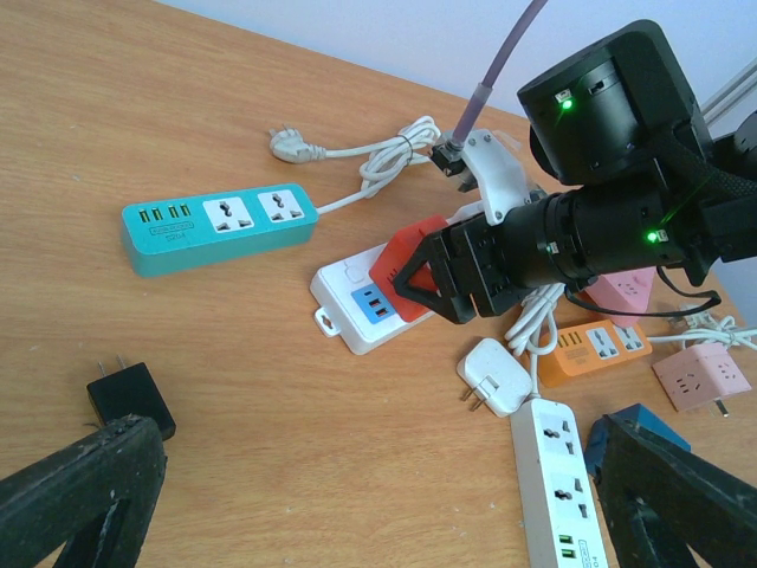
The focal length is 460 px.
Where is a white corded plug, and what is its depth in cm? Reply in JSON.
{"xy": [495, 378], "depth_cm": 42.3}
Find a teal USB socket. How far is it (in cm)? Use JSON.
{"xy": [172, 236], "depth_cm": 35.2}
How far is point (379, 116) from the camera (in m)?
0.612
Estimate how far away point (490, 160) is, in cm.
31.7
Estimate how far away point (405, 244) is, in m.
0.366
